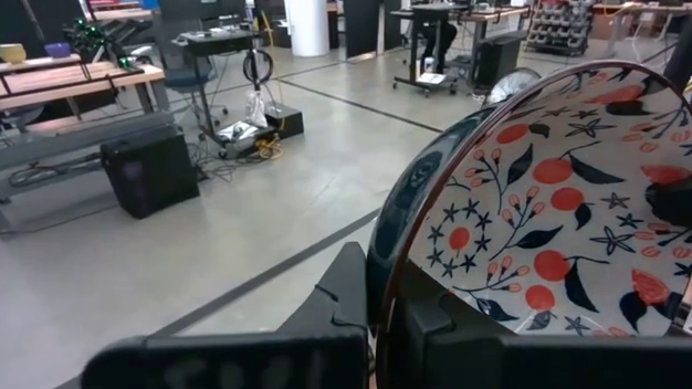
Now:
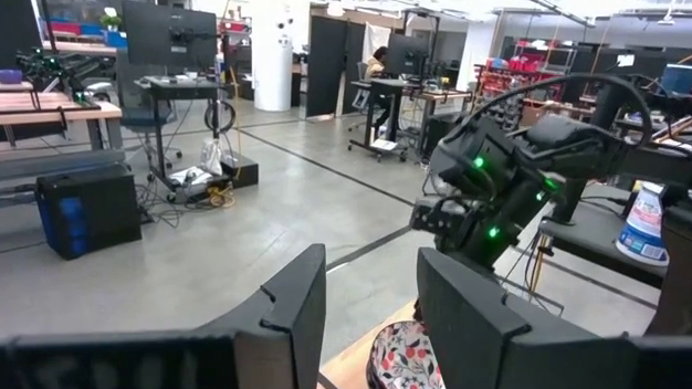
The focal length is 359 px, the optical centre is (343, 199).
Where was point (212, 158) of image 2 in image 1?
[256, 111]
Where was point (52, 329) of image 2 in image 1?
[136, 280]
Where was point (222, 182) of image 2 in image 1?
[269, 135]
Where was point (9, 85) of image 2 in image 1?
[60, 59]
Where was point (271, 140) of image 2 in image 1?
[312, 87]
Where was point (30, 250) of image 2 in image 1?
[106, 212]
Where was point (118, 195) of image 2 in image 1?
[174, 155]
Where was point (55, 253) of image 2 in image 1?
[128, 214]
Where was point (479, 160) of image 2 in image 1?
moved
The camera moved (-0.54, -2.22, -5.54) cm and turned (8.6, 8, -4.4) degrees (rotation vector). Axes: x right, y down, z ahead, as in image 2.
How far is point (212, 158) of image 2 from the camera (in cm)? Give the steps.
Same point in image 1: (256, 111)
Lens distortion: small
Corrected for the turn = (256, 111) rotated by (-8.6, -8, 4.4) degrees = (209, 156)
Parallax in x = 209 - 212 = -3 px, too small to triangulate
Depth ≈ 360.1 cm
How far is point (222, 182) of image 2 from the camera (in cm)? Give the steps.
Same point in image 1: (269, 135)
Lens distortion: small
Corrected for the turn = (269, 135) rotated by (-8.6, -8, 4.4) degrees = (220, 181)
Parallax in x = 220 - 222 = -2 px, too small to triangulate
Depth ≈ 362.6 cm
